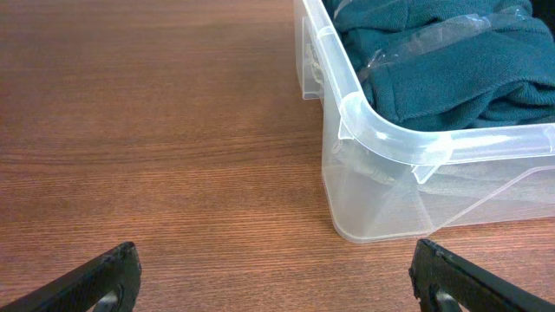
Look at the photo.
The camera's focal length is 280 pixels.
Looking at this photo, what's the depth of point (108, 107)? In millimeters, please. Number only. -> 319
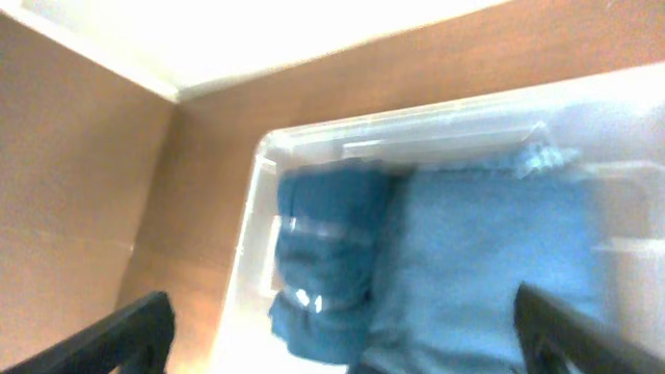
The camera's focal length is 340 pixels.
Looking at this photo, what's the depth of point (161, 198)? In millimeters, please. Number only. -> 803
